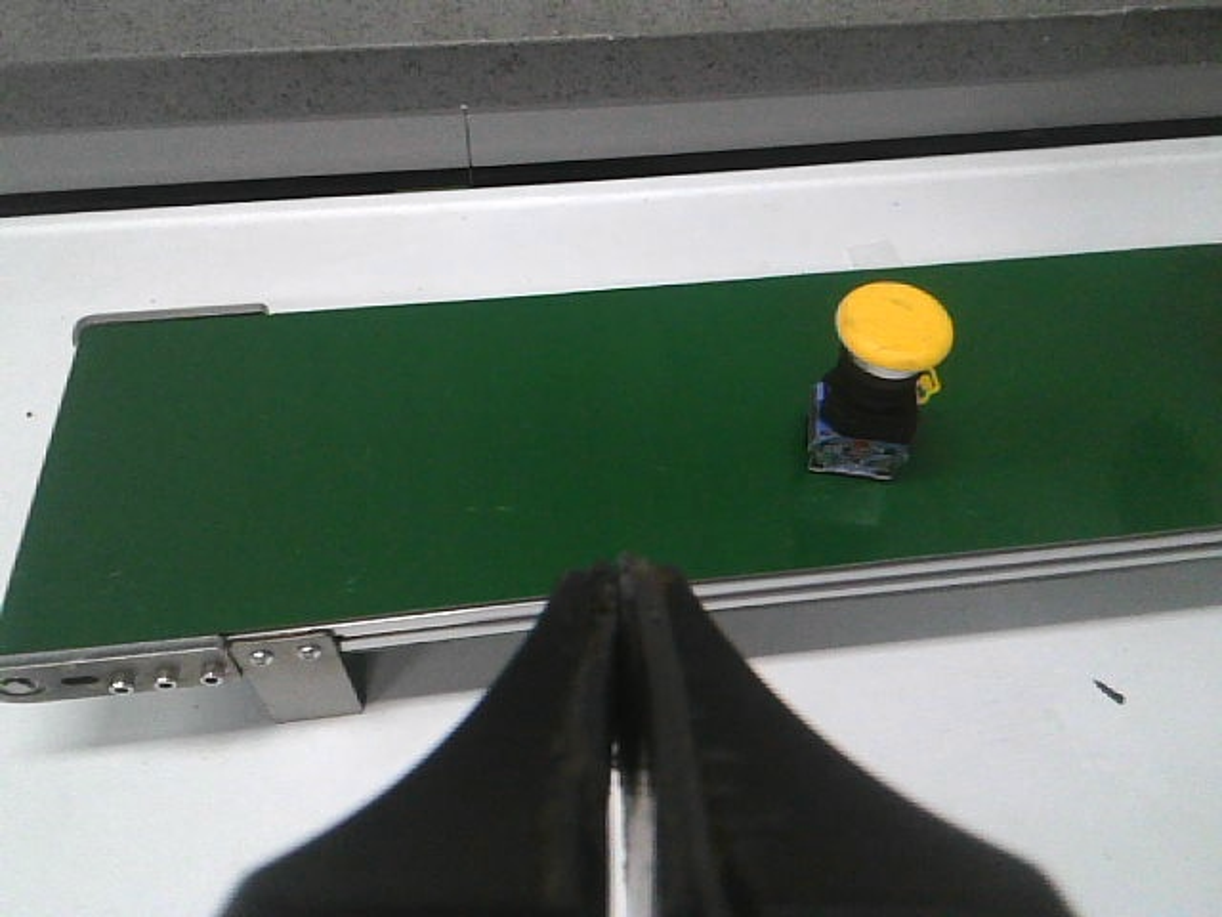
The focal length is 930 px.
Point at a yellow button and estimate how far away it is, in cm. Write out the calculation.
Position in the image: (892, 325)
Edge pixels: (837, 326), (951, 326)
Apparent span = 951 − 837 = 114 px
Real span ≈ 3.7 cm
Depth = focal length × real span ÷ apparent span = 930 × 3.7 ÷ 114 = 30.2 cm
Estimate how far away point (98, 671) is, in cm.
30.3
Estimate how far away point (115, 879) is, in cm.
32.3
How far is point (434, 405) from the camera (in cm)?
37.1
